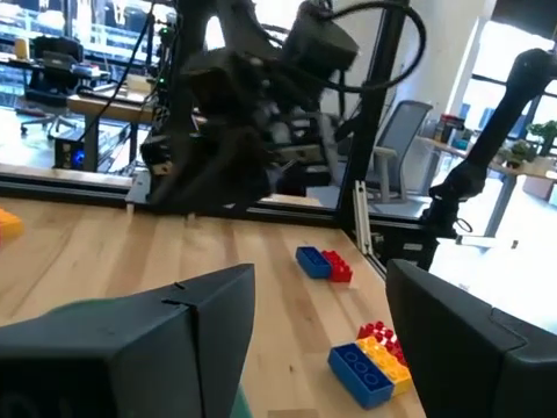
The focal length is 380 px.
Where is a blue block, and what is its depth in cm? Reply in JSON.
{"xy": [368, 383], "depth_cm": 35.7}
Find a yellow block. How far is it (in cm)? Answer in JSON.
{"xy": [383, 359], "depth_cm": 39.1}
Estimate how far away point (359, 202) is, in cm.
74.0
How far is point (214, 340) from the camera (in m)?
0.070
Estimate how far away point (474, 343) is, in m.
0.064
